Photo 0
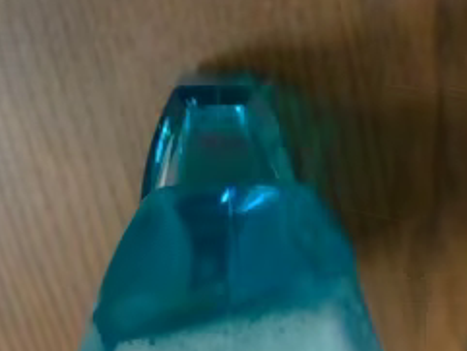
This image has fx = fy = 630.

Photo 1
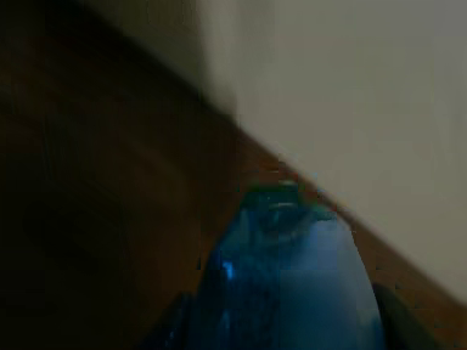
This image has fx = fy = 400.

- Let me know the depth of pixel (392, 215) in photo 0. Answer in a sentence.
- I'd estimate 19.5 centimetres.
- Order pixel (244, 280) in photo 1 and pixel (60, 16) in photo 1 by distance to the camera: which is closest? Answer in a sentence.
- Pixel (244, 280) in photo 1 is closer to the camera.
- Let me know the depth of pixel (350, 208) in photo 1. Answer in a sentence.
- The depth is 35.2 centimetres.
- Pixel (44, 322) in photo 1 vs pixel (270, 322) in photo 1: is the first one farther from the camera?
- yes
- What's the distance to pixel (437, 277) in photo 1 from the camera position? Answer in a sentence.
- The camera is 47.8 centimetres from pixel (437, 277) in photo 1.
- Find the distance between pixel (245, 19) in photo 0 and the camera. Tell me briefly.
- Roughly 17.5 centimetres.
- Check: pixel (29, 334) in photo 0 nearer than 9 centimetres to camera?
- no
